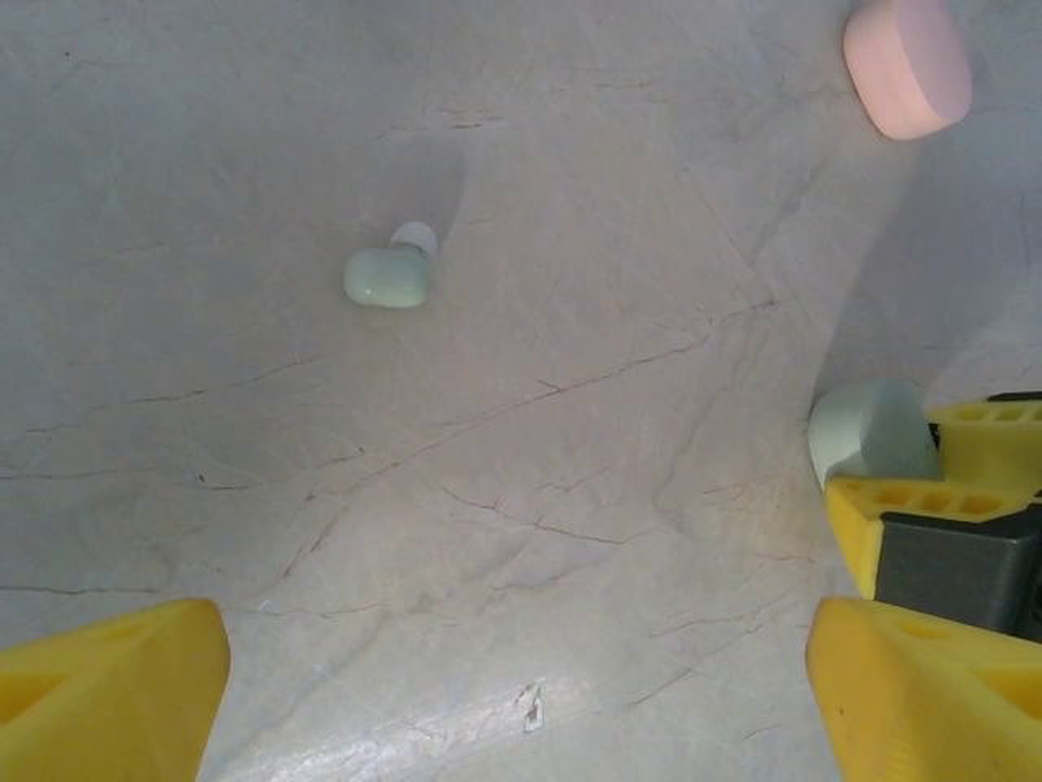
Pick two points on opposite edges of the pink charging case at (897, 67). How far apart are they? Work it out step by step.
Physical span ≈ 4.3 cm
Opposite edges: (856, 83), (961, 44)
Span in pixels = √((961 − 856)² + (83 − 44)²) = 112 px
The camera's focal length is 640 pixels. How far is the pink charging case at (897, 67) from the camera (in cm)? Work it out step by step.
Distance from the camera = focal length × physical span / span in pixels = 640 × 4.3 / 112 = 24.6 cm
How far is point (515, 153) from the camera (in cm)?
18.8
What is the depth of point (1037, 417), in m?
0.207
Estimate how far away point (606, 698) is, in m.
0.190
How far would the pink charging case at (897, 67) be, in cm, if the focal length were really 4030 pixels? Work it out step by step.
Distance from the camera = focal length × physical span / span in pixels = 4030 × 4.3 / 112 = 154.7 cm
